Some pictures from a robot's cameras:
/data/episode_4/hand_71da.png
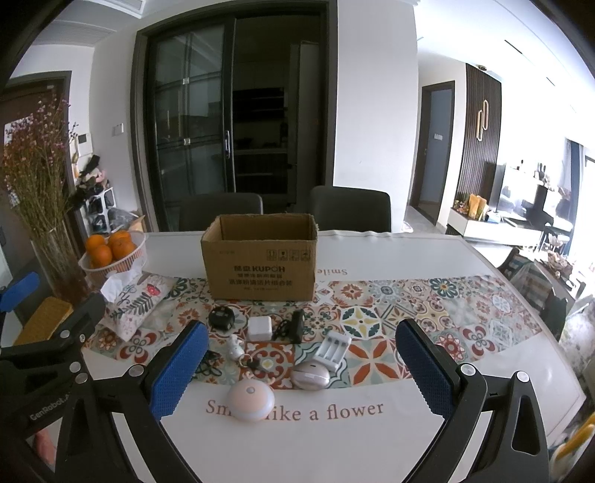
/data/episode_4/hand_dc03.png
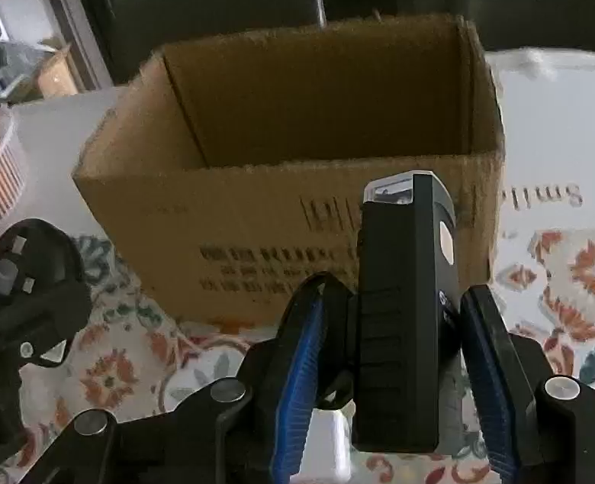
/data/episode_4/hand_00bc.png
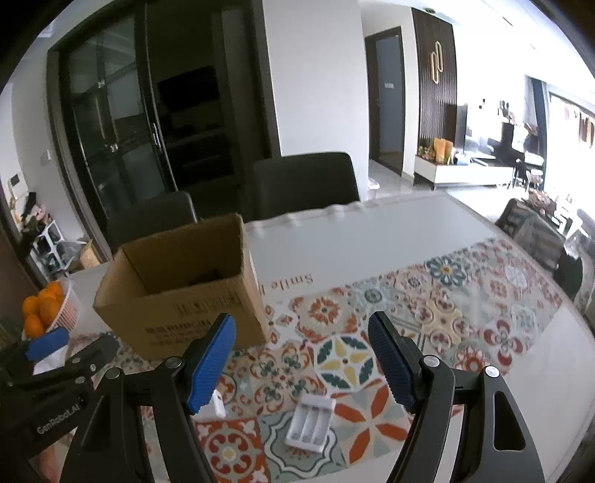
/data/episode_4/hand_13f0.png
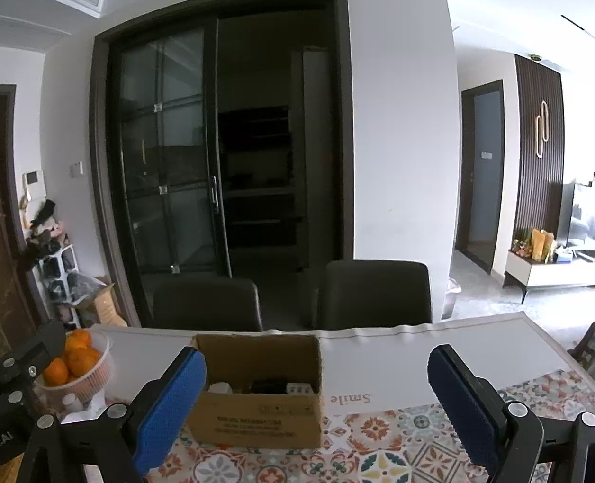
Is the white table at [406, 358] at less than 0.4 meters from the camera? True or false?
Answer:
False
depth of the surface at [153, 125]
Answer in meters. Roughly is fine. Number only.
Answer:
1.51
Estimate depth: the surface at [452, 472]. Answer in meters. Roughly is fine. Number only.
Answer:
0.31
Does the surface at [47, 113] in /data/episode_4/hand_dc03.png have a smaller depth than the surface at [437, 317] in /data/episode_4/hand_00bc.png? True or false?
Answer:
False
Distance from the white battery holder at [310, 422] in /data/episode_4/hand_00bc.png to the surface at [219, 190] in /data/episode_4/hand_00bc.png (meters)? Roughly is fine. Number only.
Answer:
2.95
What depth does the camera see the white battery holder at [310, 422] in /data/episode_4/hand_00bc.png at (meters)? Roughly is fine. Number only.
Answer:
0.23
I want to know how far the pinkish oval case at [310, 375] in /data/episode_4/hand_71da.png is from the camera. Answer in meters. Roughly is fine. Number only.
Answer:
0.32
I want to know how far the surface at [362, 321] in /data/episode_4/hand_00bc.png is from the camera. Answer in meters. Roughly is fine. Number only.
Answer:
0.35
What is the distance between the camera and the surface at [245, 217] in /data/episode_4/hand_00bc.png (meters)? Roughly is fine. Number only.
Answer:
1.78
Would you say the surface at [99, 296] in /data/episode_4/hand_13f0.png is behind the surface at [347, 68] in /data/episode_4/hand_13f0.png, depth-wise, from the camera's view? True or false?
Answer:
True
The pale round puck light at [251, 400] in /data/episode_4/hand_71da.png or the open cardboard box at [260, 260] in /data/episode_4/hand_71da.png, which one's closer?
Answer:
pale round puck light
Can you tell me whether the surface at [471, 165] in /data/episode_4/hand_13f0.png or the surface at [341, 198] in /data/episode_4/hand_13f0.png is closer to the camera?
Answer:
surface at [341, 198] in /data/episode_4/hand_13f0.png
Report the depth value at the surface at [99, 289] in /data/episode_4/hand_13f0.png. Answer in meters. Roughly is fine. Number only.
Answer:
1.57
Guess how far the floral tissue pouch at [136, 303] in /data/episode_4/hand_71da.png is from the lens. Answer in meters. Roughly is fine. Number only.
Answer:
0.40
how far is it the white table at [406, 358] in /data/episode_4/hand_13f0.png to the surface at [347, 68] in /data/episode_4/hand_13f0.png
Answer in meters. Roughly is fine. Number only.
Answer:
1.35
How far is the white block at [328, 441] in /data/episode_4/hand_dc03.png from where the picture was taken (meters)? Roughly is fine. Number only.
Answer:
0.25
